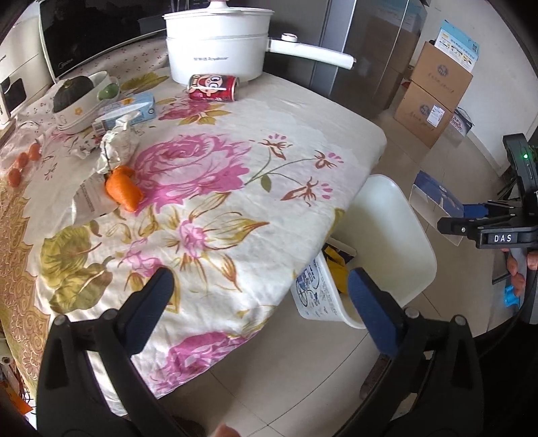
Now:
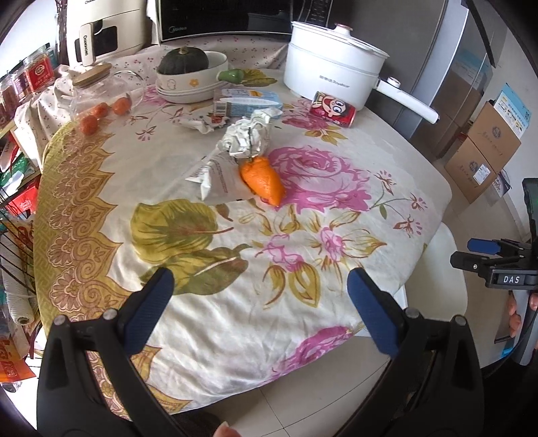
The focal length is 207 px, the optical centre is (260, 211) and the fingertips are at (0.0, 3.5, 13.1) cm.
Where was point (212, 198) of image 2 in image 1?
[80, 220]
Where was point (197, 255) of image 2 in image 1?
[78, 275]
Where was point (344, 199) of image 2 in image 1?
[209, 183]
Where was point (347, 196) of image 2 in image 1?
[214, 178]
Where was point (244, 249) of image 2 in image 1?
[110, 262]
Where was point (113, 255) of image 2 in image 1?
[35, 287]
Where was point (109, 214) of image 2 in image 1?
[29, 253]
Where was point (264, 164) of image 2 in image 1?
[117, 173]
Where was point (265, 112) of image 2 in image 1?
[121, 120]
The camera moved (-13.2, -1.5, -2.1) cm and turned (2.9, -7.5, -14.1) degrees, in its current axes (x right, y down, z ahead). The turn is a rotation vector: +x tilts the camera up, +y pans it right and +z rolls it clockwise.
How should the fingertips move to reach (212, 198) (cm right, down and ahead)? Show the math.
In image 1: (80, 220)
Lens distortion: too large to triangulate
Depth ~ 22.0 cm
Right of the camera = (x - centre x) * depth / focal length = (212 - 260) * 22.0 / 207 = -5.1 cm
Down from the camera = (y - centre y) * depth / focal length = (198 - 211) * 22.0 / 207 = -1.4 cm
Offset = (right, down, depth) - fingertips = (-5.1, -1.4, 22.0) - (0.0, 3.5, 13.1) = (-5.1, -4.9, 8.9) cm
Is that point where the fingertips would close? no
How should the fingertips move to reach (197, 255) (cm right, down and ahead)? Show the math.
In image 1: (78, 275)
Lens distortion: too large to triangulate
Depth ~ 20.2 cm
Right of the camera ~ -6.4 cm
Down from the camera ~ 4.5 cm
Offset = (right, down, depth) - fingertips = (-6.4, 4.5, 20.2) - (0.0, 3.5, 13.1) = (-6.4, 1.0, 7.1) cm
Is that point where the fingertips would close? no
